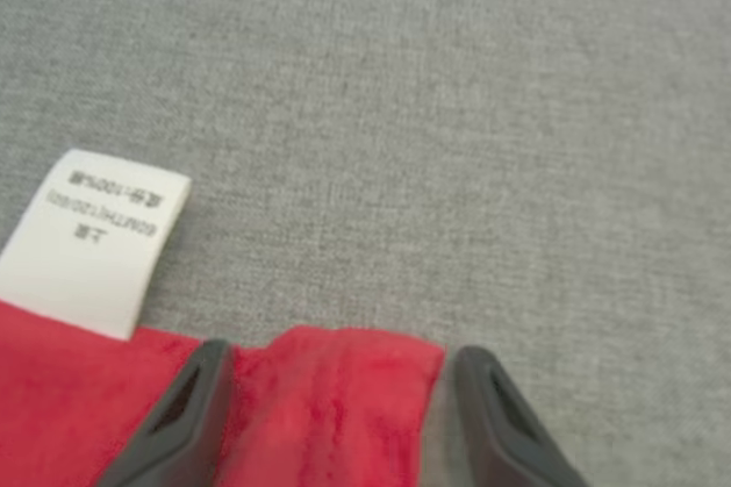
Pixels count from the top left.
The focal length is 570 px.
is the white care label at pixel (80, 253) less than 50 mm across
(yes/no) yes
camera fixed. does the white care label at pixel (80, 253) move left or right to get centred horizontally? right
